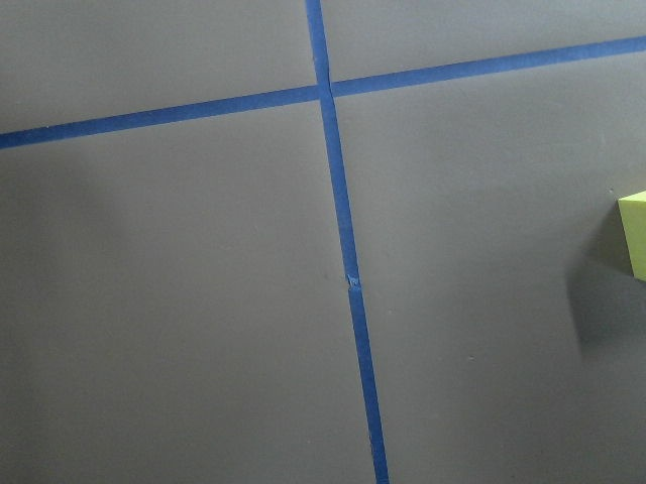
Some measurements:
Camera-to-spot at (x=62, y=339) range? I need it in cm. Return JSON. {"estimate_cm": 33.1}
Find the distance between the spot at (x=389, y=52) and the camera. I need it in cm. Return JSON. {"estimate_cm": 31.3}
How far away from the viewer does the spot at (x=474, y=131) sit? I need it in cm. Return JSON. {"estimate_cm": 32.0}
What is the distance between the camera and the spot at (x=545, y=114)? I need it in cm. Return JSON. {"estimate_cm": 32.0}
